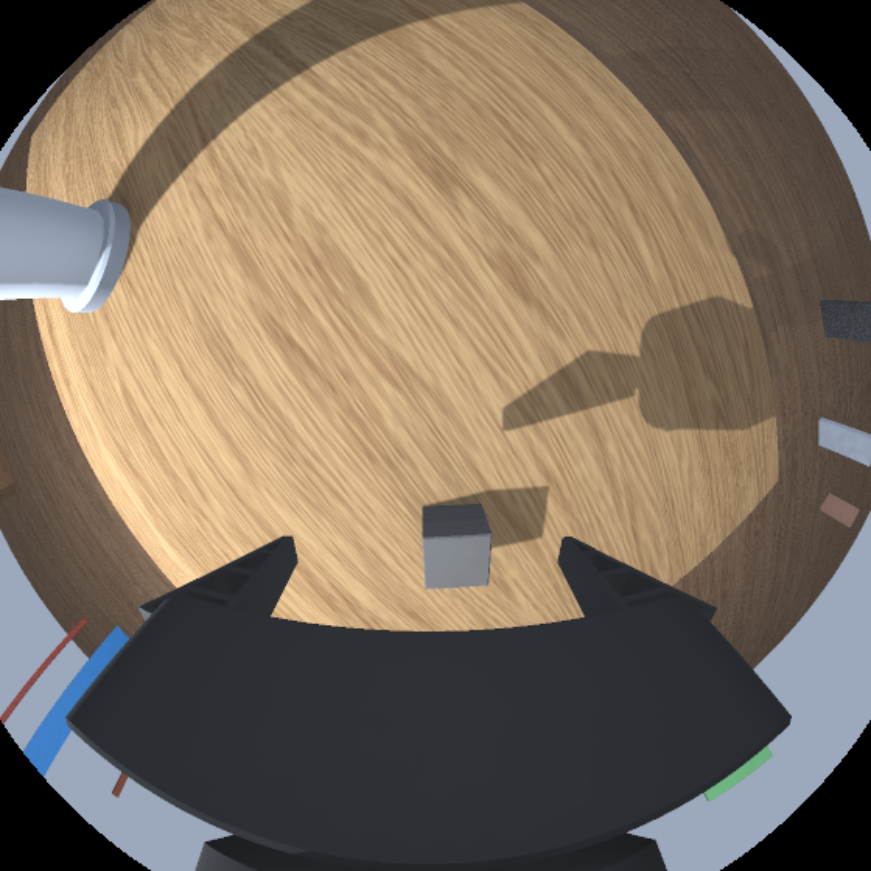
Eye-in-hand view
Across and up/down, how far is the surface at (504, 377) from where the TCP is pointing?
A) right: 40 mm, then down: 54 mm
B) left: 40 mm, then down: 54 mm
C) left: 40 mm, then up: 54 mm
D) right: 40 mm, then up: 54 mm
D
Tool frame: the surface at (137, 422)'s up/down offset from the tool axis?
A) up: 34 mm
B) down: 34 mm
A
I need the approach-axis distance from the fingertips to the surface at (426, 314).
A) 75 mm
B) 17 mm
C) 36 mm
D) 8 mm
A
